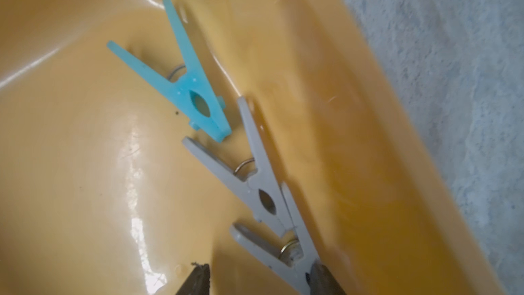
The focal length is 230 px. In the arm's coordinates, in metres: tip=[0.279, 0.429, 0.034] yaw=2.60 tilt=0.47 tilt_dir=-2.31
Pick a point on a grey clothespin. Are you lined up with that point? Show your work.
Grey clothespin: pixel (267, 196)
Spot straight below the gripper: (259, 262)
Offset right in the picture ≈ 0.003 m
Offset up in the picture ≈ 0.028 m
Picture right, in the arm's axes = (cos(yaw), sin(yaw)) = (cos(2.60), sin(2.60)) = (-0.857, 0.516)
Picture up, in the arm's axes = (-sin(yaw), cos(yaw)) = (-0.516, -0.857)
Move = offset right × picture right + offset up × picture up = 0.003 × (-0.857, 0.516) + 0.028 × (-0.516, -0.857) = (-0.017, -0.022) m
Target = tip + move = (0.279, 0.429) + (-0.017, -0.022) = (0.262, 0.407) m
Distance to move = √((-0.017)² + (-0.022)²) = 0.028 m
Lined up (within 0.02 m)? 0.028 ≥ 0.02, so no
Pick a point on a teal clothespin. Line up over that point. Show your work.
Teal clothespin: pixel (192, 84)
Spot straight below the gripper: (259, 262)
Offset right in the picture ≈ -0.028 m
Offset up in the picture ≈ 0.072 m
Picture right, in the arm's axes = (cos(yaw), sin(yaw)) = (cos(2.60), sin(2.60)) = (-0.857, 0.516)
Picture up, in the arm's axes = (-sin(yaw), cos(yaw)) = (-0.516, -0.857)
Move = offset right × picture right + offset up × picture up = -0.028 × (-0.857, 0.516) + 0.072 × (-0.516, -0.857) = (-0.013, -0.076) m
Target = tip + move = (0.279, 0.429) + (-0.013, -0.076) = (0.266, 0.353) m
Distance to move = √((-0.013)² + (-0.076)²) = 0.077 m
Lined up already (within 0.02 m)? 0.077 ≥ 0.02, so no
